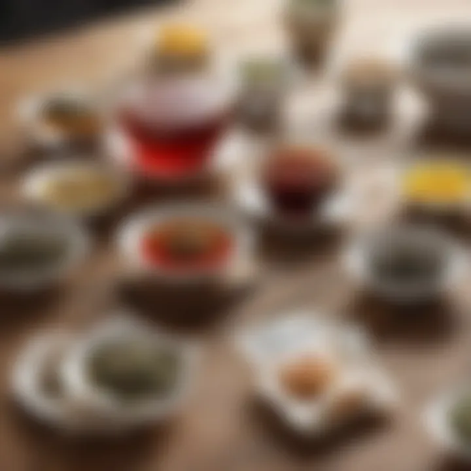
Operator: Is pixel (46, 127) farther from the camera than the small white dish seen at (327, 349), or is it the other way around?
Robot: pixel (46, 127)
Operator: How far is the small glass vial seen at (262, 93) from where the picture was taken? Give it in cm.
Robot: 174.3 centimeters
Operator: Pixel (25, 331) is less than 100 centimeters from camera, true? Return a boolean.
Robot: false
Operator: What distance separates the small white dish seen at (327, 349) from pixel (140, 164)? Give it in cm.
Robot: 33.4 centimeters
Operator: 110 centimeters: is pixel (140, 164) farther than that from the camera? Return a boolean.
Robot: true
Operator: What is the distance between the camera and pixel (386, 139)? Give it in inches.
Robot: 67.7 inches
